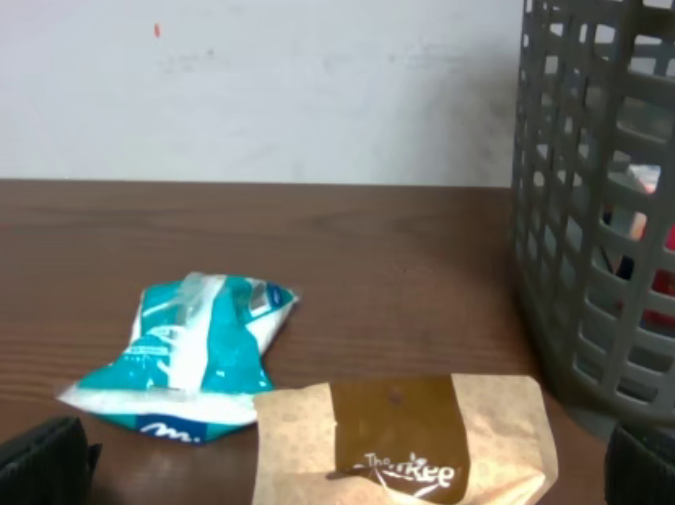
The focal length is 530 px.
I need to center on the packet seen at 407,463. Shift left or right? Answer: right
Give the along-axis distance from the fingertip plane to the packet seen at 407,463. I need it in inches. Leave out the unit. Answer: 4.7
